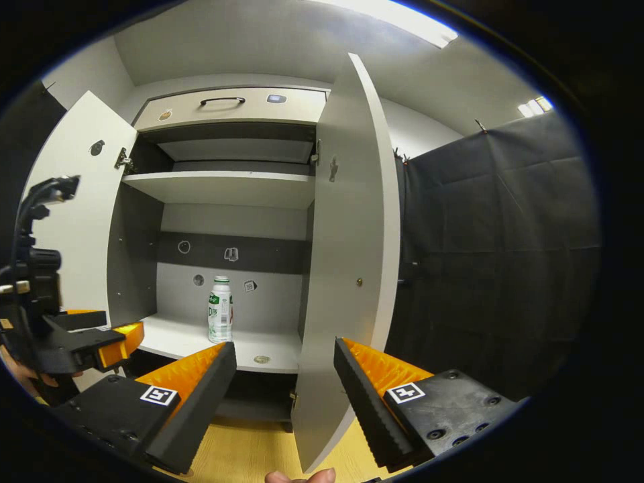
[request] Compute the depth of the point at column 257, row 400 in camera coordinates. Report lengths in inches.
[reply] Looks like 16.3 inches.
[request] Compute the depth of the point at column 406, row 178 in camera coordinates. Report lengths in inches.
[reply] Looks like 51.1 inches.
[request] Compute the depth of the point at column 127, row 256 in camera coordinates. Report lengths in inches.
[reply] Looks like 15.8 inches.
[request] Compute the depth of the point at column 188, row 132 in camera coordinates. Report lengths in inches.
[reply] Looks like 16.2 inches.
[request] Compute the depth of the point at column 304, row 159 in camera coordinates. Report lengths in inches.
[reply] Looks like 25.8 inches.
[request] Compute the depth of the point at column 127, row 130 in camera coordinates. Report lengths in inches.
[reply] Looks like 10.9 inches.
